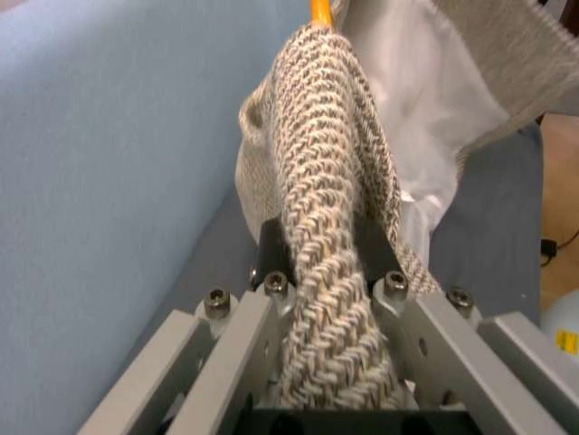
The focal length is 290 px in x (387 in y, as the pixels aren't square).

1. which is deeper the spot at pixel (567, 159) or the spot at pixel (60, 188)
the spot at pixel (567, 159)
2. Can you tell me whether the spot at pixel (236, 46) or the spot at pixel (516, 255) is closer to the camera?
the spot at pixel (516, 255)
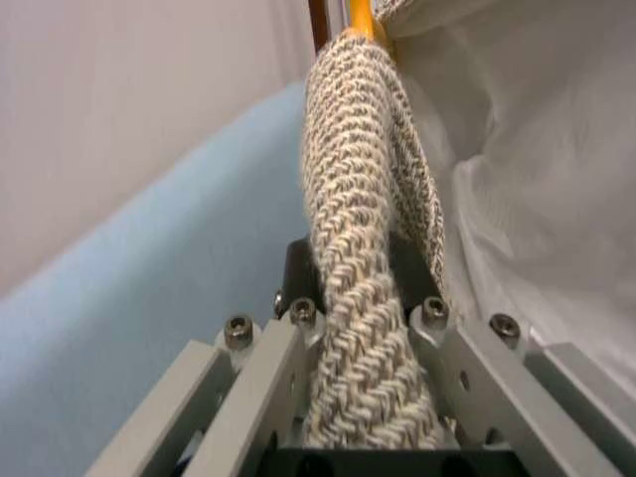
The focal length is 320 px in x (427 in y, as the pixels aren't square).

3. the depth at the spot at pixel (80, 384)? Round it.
13 inches
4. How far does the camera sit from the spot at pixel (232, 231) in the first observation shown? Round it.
25 inches
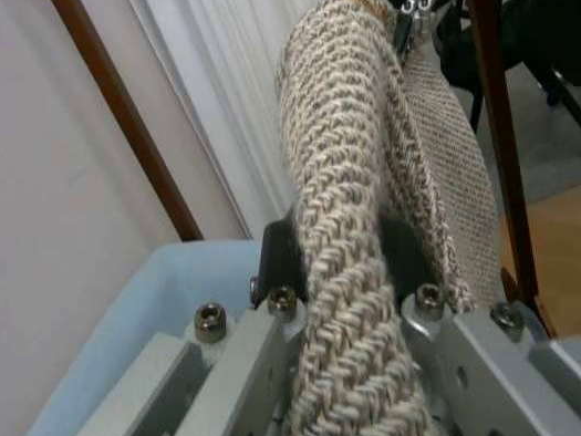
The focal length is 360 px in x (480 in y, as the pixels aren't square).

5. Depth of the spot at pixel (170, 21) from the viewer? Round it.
42 inches
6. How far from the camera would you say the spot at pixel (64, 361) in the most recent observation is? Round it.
26 inches
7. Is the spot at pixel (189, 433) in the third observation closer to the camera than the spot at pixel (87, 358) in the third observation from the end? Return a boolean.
true
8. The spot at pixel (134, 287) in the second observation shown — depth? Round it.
15 inches
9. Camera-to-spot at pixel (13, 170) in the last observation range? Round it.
26 inches
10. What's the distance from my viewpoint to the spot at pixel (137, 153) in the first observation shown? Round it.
19 inches
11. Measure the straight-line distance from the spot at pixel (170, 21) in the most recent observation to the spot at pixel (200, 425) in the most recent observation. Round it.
45 inches
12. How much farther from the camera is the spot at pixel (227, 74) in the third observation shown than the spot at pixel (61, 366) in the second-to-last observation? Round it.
31 inches
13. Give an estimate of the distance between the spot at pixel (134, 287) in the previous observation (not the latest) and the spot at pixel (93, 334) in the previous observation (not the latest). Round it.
2 inches
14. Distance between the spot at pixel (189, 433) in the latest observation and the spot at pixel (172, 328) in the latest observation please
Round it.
27 inches
